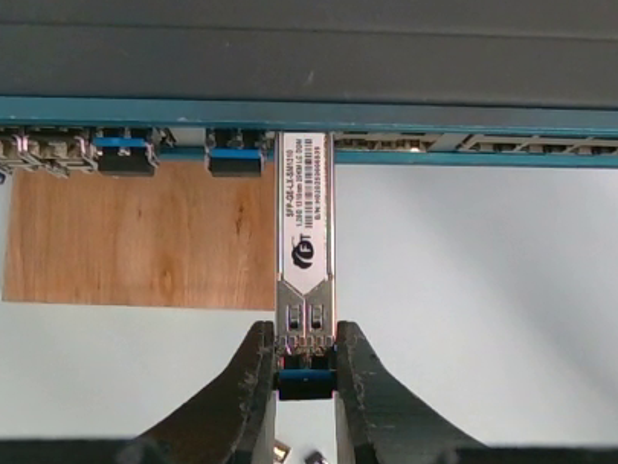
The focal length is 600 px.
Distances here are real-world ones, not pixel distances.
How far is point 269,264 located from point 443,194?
0.468 feet

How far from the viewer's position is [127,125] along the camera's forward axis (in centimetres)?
13.3

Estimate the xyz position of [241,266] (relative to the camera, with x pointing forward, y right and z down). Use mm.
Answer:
(422, -47, 25)

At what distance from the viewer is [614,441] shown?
435 mm

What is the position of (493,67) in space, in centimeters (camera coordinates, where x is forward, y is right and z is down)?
(13.3, 4.1, -3.6)

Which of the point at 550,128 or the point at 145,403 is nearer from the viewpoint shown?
the point at 550,128

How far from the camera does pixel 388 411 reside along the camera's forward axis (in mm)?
87

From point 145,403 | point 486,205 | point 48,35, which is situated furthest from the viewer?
point 486,205

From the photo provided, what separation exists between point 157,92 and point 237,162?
0.91 inches

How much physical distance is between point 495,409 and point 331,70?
0.368 m

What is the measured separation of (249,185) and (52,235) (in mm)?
143

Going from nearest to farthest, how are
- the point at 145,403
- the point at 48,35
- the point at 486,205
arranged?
the point at 48,35
the point at 145,403
the point at 486,205

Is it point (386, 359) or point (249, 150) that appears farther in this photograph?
point (386, 359)

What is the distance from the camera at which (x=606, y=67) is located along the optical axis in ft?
0.438

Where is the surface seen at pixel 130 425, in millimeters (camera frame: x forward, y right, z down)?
(411, -125, 135)

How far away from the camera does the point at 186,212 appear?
0.425 meters

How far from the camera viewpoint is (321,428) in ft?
1.377

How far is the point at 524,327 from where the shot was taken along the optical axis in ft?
1.449

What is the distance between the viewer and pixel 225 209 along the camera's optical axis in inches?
16.82

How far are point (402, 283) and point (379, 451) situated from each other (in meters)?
0.375

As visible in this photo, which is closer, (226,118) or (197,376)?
(226,118)

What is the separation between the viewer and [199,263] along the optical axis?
420 mm

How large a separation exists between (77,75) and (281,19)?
0.150 feet
